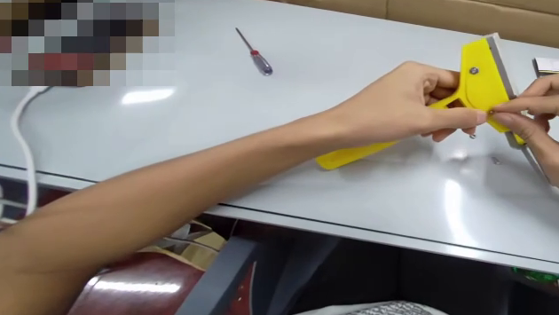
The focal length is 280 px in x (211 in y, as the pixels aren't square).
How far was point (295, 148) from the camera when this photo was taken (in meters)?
0.212

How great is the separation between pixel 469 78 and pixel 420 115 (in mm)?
59

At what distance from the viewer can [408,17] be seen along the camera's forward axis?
14.13 inches

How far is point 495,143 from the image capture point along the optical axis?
246 mm

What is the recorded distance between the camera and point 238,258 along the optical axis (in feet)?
1.630

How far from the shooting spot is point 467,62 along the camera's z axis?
0.162 metres

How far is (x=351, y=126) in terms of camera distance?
0.188 meters

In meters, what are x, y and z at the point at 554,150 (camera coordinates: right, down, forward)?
(0.178, -0.001, 0.142)

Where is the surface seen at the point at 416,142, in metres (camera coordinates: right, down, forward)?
(0.134, -0.018, 0.274)

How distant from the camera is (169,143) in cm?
37.6

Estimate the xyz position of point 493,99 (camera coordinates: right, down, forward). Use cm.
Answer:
(15.0, -5.5, 16.7)

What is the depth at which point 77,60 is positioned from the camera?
0.463 meters

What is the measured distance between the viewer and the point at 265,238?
2.146ft
